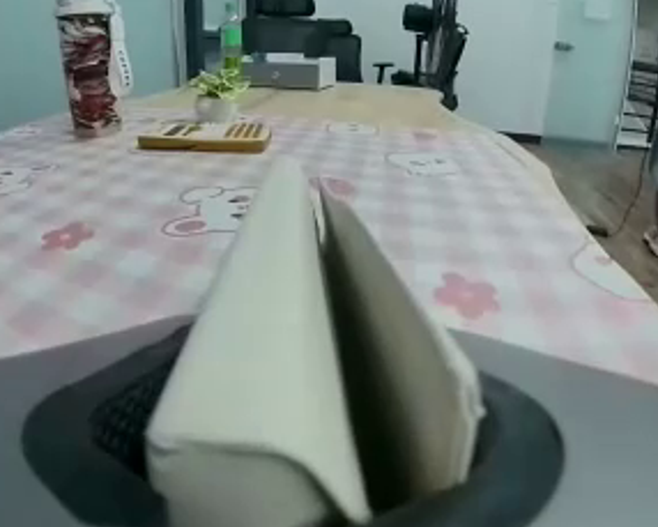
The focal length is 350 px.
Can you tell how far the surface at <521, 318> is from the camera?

From the viewpoint of this photo, the surface at <521, 318> is 0.17 meters away.

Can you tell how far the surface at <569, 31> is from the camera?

From the viewpoint of this photo, the surface at <569, 31> is 2.46 meters away.

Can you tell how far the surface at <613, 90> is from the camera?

From the viewpoint of this photo, the surface at <613, 90> is 2.69 meters away.

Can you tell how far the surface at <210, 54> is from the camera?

From the viewpoint of this photo, the surface at <210, 54> is 1.62 meters away.

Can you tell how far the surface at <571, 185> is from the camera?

From the viewpoint of this photo, the surface at <571, 185> is 2.33 meters away.

